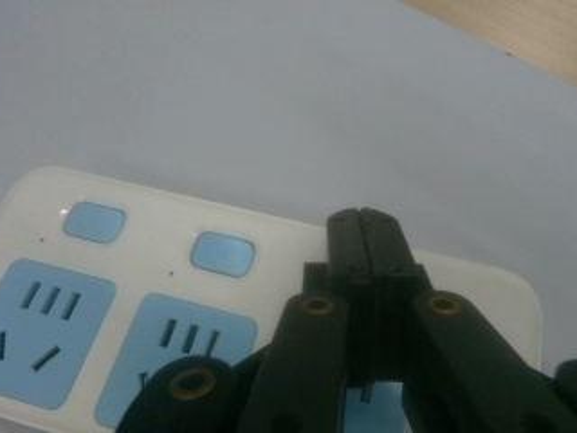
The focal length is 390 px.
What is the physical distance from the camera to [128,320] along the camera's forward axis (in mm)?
113

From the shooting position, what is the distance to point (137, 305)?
0.11 meters

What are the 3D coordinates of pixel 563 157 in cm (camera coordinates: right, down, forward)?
(11.6, -2.5, 15.4)

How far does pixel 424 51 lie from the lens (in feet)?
0.60

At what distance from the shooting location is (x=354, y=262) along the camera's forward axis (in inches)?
3.19

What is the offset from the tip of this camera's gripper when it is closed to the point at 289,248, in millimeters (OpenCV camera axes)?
(-19, 3, 6)

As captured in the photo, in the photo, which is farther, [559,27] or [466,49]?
[559,27]

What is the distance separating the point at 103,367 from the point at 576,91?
213 millimetres

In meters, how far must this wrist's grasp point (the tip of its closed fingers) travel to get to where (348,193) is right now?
0.05

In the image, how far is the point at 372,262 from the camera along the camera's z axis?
80 mm

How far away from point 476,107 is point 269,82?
0.09 m

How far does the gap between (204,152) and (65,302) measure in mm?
78

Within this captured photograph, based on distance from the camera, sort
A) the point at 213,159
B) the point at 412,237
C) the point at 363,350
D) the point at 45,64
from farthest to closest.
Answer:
the point at 45,64 > the point at 213,159 > the point at 412,237 > the point at 363,350

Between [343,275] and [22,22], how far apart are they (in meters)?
0.22

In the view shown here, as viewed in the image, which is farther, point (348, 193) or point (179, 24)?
point (179, 24)

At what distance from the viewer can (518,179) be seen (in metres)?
0.15

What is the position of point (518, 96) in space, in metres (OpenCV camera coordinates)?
(0.104, -0.054, 0.168)

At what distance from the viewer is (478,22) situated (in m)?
0.21

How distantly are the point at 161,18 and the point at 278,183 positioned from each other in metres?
0.11

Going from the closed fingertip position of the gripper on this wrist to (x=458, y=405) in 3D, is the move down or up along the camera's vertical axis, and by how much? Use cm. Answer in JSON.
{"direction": "down", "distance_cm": 1.9}

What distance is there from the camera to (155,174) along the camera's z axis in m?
0.17

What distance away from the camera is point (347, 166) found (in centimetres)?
16.1

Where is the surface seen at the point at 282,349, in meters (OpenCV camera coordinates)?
(-0.001, 0.021, 0.061)

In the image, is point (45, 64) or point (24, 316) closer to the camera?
point (24, 316)

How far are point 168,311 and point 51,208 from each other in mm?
53

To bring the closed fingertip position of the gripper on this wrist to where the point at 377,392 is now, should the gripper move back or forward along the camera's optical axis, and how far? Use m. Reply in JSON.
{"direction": "back", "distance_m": 0.032}

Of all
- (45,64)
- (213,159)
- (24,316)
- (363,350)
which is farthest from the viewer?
(45,64)
